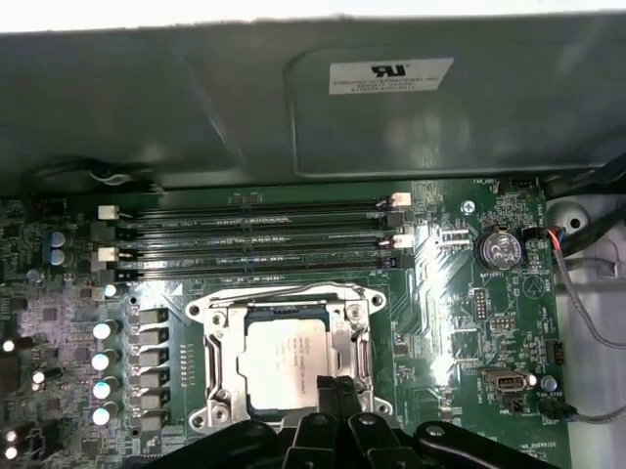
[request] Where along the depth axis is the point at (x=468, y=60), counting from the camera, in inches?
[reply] 3.6 inches
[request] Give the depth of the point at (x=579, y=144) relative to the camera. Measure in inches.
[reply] 6.5 inches
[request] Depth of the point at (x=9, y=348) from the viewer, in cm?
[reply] 18.4 centimeters
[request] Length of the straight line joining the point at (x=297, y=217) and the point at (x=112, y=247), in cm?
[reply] 9.1 centimeters
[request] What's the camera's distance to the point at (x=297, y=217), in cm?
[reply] 20.3 centimeters
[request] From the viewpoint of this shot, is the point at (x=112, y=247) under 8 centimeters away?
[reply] No
